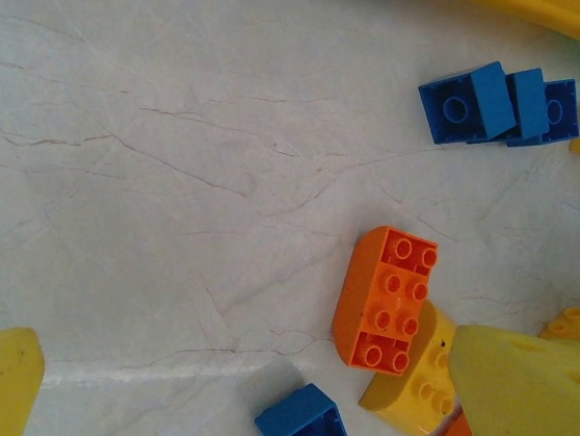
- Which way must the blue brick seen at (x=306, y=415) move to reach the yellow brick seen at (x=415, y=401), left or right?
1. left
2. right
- 2
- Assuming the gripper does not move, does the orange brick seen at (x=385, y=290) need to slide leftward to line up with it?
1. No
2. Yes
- 2
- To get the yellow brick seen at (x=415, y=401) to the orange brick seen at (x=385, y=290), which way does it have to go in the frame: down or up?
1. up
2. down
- 1
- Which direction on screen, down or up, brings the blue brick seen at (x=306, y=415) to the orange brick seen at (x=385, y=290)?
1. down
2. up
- 2
